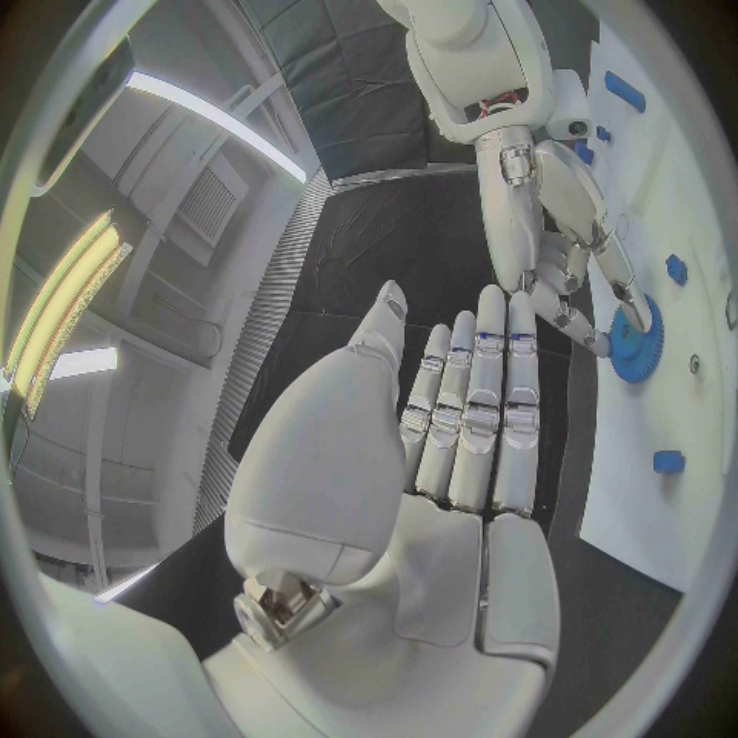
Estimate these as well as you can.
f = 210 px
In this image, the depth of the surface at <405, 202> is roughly 96.1 cm.
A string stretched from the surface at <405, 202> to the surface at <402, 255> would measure 31.8 cm.
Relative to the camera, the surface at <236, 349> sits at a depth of 126.0 cm.
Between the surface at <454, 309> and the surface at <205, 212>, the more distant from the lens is the surface at <205, 212>.
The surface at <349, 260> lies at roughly 99.4 cm from the camera.
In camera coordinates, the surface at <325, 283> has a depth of 102.6 cm.
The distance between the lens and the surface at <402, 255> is 87.7 cm.
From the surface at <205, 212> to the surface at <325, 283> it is 150.9 cm.
